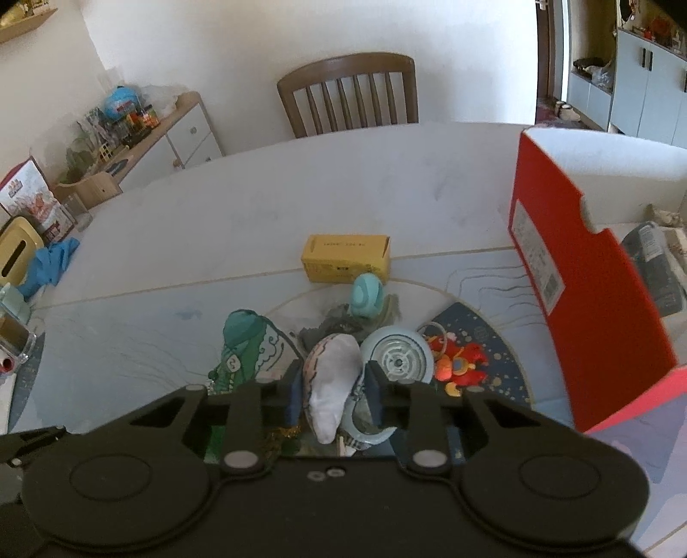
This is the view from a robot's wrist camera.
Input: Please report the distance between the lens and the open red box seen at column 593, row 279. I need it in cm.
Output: About 14.4 centimetres
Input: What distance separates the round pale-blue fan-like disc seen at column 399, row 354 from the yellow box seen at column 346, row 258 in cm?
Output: About 9.5 centimetres
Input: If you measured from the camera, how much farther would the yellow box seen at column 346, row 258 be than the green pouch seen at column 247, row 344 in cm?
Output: About 6.6 centimetres
